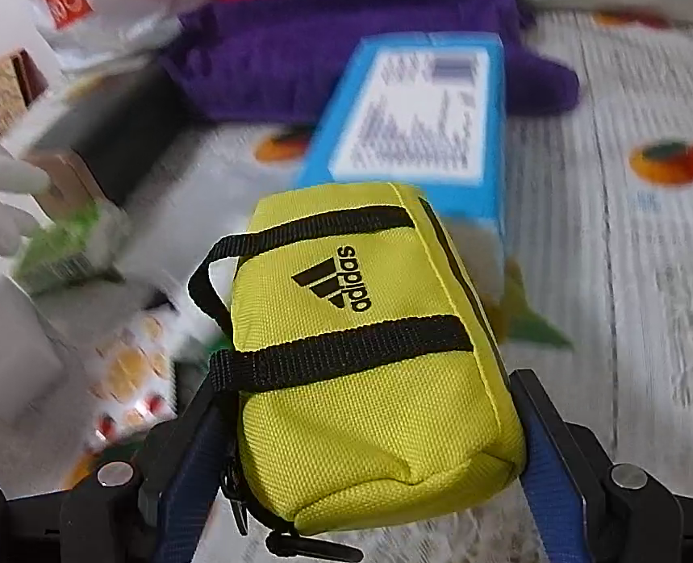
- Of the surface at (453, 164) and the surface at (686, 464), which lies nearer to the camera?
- The surface at (686, 464).
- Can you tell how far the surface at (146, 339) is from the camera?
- 0.24 meters.
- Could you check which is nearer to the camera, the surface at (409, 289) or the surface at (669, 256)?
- The surface at (409, 289).
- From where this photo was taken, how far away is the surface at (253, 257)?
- 0.13 meters.
